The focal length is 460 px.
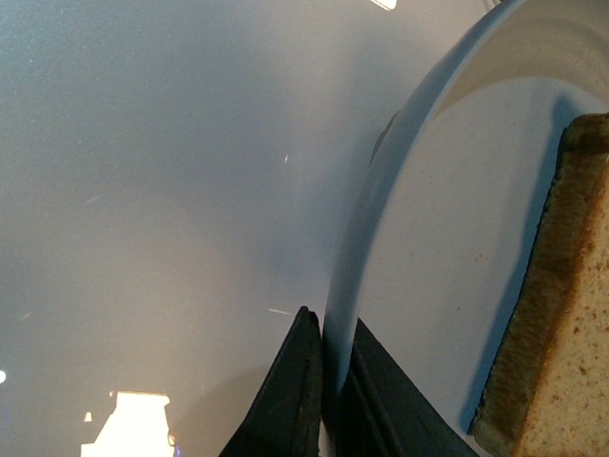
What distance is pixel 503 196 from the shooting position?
0.137m

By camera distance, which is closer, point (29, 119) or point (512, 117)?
point (512, 117)

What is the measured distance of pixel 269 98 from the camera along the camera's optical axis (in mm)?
414

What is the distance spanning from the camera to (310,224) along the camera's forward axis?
1.397 ft

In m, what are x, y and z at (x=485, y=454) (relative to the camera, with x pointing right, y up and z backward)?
(0.056, -0.071, -0.146)

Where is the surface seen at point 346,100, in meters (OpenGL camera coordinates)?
(0.041, 0.125, -0.454)

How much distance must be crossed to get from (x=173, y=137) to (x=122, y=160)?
0.150 feet

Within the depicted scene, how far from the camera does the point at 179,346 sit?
354 millimetres

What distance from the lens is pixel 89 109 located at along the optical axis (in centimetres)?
33.2

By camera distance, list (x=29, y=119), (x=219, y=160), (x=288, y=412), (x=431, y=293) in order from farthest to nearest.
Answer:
(x=219, y=160)
(x=29, y=119)
(x=431, y=293)
(x=288, y=412)

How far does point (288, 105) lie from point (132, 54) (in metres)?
0.142

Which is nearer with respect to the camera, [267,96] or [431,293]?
[431,293]

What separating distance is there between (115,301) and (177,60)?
19.9 centimetres

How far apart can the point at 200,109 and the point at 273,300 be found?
0.571ft

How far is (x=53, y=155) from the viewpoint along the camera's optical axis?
1.035 feet

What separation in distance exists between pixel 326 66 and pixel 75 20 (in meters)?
0.223

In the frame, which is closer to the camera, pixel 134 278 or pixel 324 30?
pixel 134 278

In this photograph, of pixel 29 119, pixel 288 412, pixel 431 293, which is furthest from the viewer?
pixel 29 119

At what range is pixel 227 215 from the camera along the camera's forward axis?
385 mm

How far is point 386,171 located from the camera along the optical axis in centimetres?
8.2

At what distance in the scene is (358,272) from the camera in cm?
8.3

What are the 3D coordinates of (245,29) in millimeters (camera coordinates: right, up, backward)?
(-53, 177, -404)

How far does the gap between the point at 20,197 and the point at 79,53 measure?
115mm
